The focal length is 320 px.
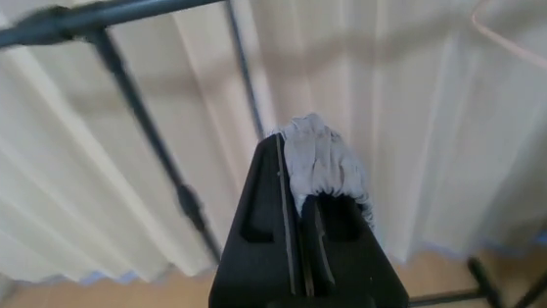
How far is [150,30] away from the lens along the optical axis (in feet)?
1.95

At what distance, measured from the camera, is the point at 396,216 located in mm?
980

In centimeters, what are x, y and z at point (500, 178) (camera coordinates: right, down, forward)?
(59.3, 6.3, 84.0)

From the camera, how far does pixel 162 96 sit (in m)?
0.67

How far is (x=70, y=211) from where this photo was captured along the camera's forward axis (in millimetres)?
963

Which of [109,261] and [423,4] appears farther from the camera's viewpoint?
[109,261]

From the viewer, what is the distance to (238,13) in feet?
1.79

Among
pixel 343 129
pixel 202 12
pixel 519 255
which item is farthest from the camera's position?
pixel 519 255

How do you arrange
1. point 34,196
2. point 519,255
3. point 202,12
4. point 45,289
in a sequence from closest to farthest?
1. point 202,12
2. point 34,196
3. point 519,255
4. point 45,289

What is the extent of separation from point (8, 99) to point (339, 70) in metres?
0.73

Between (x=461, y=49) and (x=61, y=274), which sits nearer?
(x=461, y=49)

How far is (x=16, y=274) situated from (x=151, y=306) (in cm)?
63.6

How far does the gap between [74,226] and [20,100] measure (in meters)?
0.51

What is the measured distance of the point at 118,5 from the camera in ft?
0.96

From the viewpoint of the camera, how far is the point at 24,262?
1.25 meters

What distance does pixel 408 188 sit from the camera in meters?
0.88

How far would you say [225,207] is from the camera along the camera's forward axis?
98.2 centimetres

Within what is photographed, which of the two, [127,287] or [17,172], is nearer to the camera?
[17,172]

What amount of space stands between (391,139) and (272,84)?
352mm

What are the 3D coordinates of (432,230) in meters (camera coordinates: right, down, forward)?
(0.539, 0.259, 1.090)

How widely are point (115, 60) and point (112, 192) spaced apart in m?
0.76

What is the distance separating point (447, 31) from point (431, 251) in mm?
871

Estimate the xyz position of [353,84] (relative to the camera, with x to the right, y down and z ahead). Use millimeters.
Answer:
(162, -140, 653)
